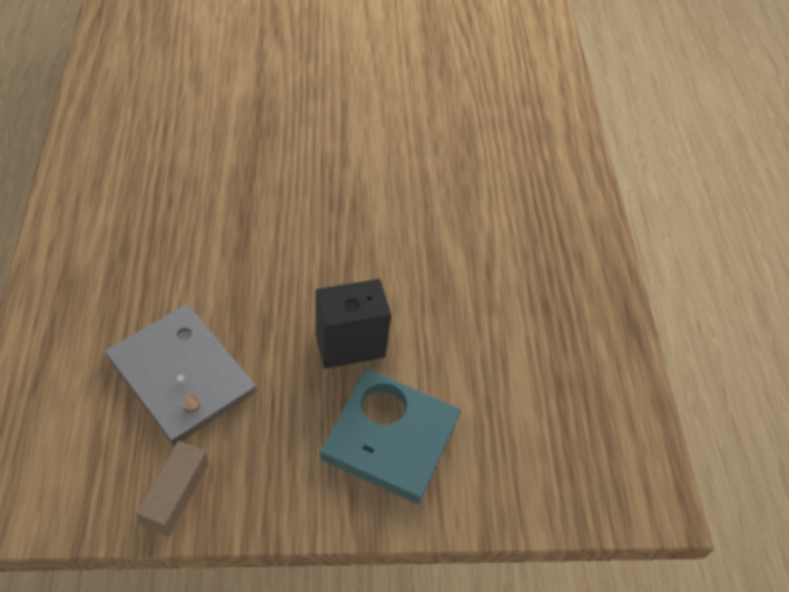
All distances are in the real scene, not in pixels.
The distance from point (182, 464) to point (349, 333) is 195 mm.
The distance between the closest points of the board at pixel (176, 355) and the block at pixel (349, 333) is 71 mm.
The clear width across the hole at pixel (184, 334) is 15 mm.
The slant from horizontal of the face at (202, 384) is 0 deg.
